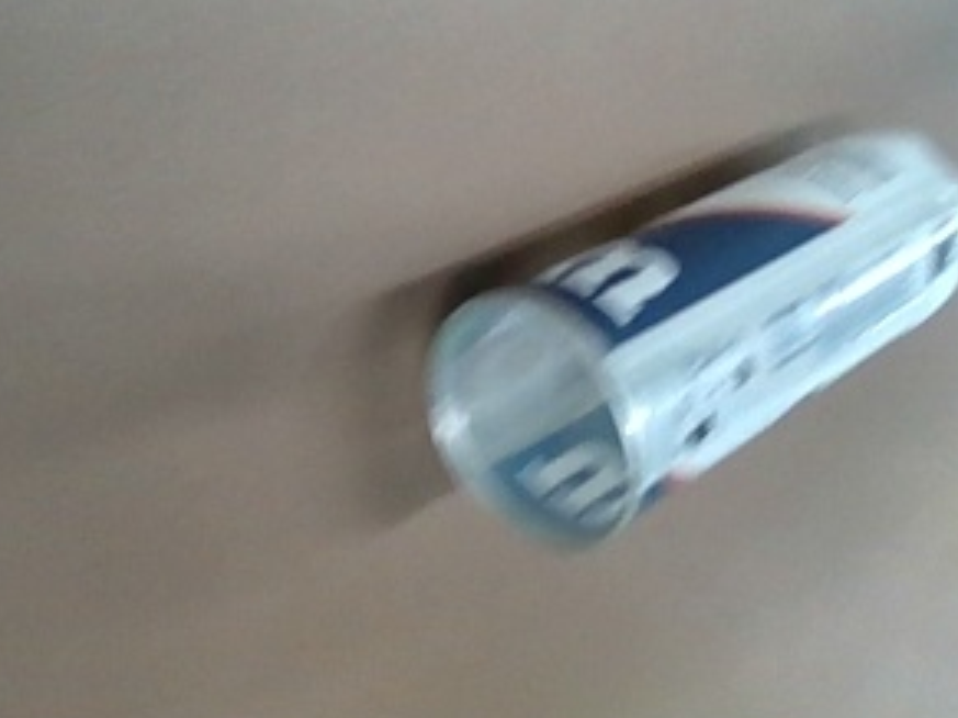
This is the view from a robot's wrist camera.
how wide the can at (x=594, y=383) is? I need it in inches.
That'd be about 2.7 in.
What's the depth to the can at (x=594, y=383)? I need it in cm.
34.0 cm, roughly.
